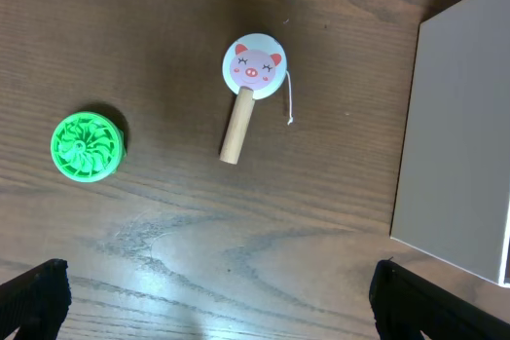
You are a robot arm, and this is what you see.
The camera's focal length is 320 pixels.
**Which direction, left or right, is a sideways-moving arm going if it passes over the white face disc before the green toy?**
left

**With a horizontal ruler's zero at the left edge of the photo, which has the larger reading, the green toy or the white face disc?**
the white face disc

